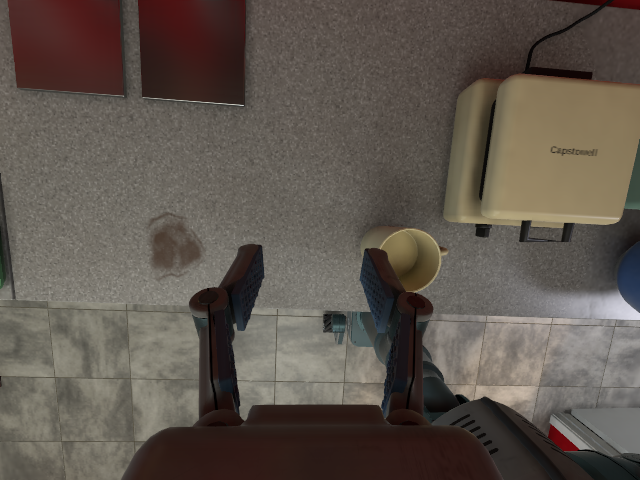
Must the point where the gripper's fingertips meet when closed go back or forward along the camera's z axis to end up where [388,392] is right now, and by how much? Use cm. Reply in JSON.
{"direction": "back", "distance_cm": 5.8}

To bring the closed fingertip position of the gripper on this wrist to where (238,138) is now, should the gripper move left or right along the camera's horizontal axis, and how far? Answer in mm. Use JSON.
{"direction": "left", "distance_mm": 150}

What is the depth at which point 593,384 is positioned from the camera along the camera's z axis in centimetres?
159.7

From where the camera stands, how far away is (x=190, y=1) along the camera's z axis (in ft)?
1.275

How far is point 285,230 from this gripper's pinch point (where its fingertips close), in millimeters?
329

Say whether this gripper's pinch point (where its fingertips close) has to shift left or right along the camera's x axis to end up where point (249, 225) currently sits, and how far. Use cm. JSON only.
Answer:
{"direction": "left", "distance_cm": 13.6}

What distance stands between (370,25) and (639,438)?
104.98 inches

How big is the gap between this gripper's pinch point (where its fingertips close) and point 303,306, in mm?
364

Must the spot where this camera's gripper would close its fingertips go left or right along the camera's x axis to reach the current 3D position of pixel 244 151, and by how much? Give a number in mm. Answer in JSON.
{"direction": "left", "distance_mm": 140}

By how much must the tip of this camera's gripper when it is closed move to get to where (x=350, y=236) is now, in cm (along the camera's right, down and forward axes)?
(6.6, -2.7, 32.7)

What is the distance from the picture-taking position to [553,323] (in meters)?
1.521

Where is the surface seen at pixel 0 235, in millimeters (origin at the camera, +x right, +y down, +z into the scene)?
(-601, -8, 427)

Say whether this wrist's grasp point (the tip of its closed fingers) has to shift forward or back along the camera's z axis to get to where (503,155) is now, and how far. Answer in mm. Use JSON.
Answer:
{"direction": "forward", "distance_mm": 189}

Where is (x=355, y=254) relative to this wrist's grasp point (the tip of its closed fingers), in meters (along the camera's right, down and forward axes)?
(0.077, 0.010, 0.333)

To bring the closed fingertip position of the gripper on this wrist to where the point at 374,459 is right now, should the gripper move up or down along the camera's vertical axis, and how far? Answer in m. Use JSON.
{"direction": "down", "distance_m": 0.021}

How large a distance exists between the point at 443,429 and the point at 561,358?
2.353 m

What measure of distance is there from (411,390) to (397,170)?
1.437ft

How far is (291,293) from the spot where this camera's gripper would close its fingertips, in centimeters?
35.4

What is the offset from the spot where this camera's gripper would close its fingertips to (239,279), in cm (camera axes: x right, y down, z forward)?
(-3.4, -0.1, -2.8)

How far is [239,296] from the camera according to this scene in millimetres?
100
